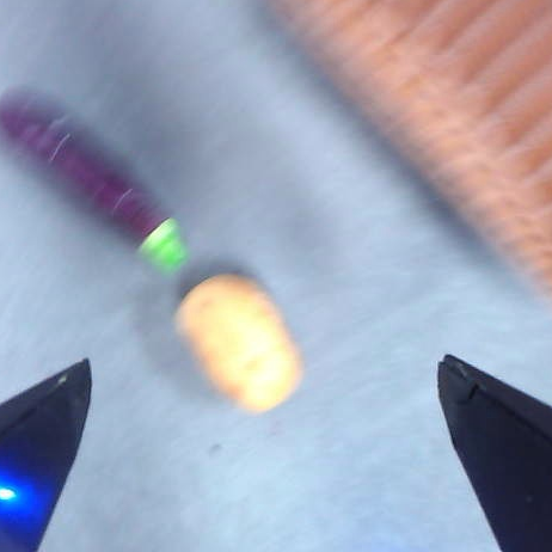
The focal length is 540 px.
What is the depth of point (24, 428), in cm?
8.5
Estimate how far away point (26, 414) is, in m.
0.086
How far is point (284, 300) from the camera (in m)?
0.397
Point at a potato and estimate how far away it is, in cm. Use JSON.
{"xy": [231, 325], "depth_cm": 33.8}
